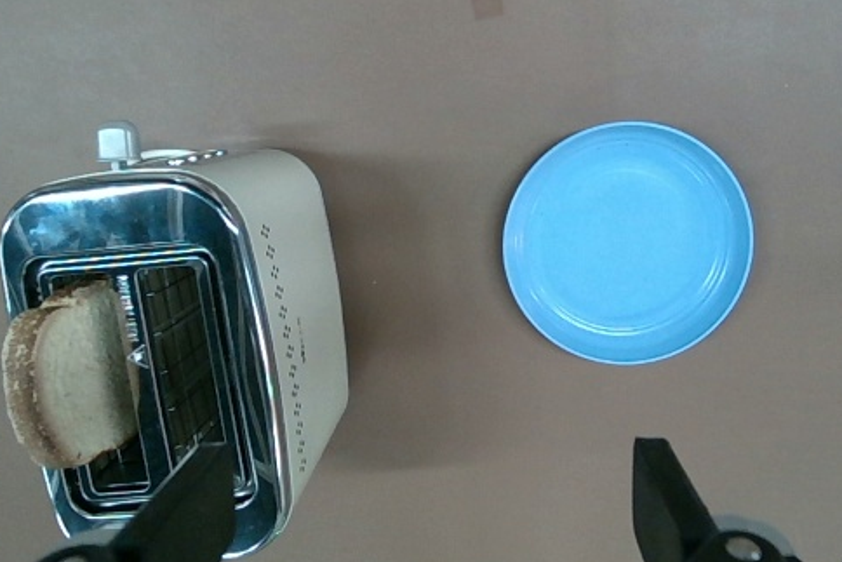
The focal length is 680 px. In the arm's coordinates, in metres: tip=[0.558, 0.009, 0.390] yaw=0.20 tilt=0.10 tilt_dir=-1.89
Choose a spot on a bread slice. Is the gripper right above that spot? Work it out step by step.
Bread slice: pixel (70, 374)
Where the gripper would land: (491, 191)
Gap right in the picture: about -0.230 m
Gap up in the picture: about -0.068 m
Picture right, in the arm's axes = (cos(yaw), sin(yaw)) = (cos(0.20), sin(0.20)) = (0.980, 0.199)
Picture up, in the arm's axes = (-sin(yaw), cos(yaw)) = (-0.199, 0.980)
Move = gap right * picture right + gap up * picture up = -0.230 * (0.980, 0.199) + (-0.068) * (-0.199, 0.980) = (-0.212, -0.112) m
Goal = tip + move = (0.558, 0.009) + (-0.212, -0.112) = (0.346, -0.103) m
Distance to move = sqrt((-0.212)^2 + (-0.112)^2) = 0.240 m
Lined up (within 0.02 m)? 0.240 >= 0.02, so no
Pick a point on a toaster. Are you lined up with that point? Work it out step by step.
Toaster: pixel (209, 242)
Where the gripper would land: (491, 191)
Gap right in the picture: about -0.154 m
Gap up in the picture: about 0.002 m
Picture right, in the arm's axes = (cos(yaw), sin(yaw)) = (cos(0.20), sin(0.20)) = (0.980, 0.199)
Picture up, in the arm's axes = (-sin(yaw), cos(yaw)) = (-0.199, 0.980)
Move = gap right * picture right + gap up * picture up = -0.154 * (0.980, 0.199) + 0.002 * (-0.199, 0.980) = (-0.151, -0.029) m
Goal = tip + move = (0.558, 0.009) + (-0.151, -0.029) = (0.407, -0.020) m
Distance to move = sqrt((-0.151)^2 + (-0.029)^2) = 0.154 m
Lined up (within 0.02 m)? 0.154 >= 0.02, so no
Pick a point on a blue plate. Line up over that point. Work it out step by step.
Blue plate: pixel (627, 242)
Where the gripper would land: (491, 191)
Gap right in the picture: about 0.110 m
Gap up in the picture: about -0.044 m
Picture right, in the arm's axes = (cos(yaw), sin(yaw)) = (cos(0.20), sin(0.20)) = (0.980, 0.199)
Picture up, in the arm's axes = (-sin(yaw), cos(yaw)) = (-0.199, 0.980)
Move = gap right * picture right + gap up * picture up = 0.110 * (0.980, 0.199) + (-0.044) * (-0.199, 0.980) = (0.117, -0.021) m
Goal = tip + move = (0.558, 0.009) + (0.117, -0.021) = (0.675, -0.012) m
Distance to move = sqrt(0.117^2 + (-0.021)^2) = 0.119 m
Lined up before moving (within 0.02 m)? 0.119 >= 0.02, so no
